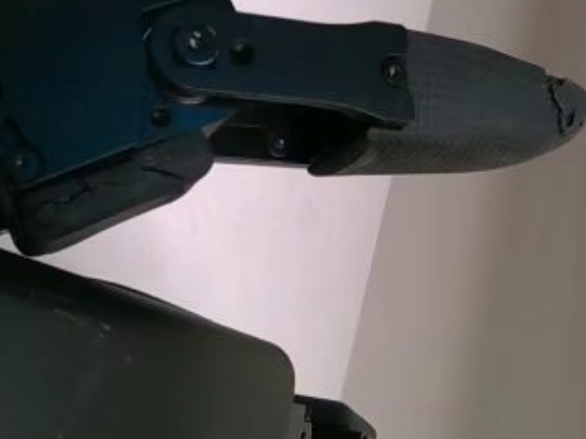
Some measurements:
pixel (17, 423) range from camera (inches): 2.5
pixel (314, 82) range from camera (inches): 3.6
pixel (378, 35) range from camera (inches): 3.8
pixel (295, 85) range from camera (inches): 3.5
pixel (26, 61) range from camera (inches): 3.0
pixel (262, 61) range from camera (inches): 3.5
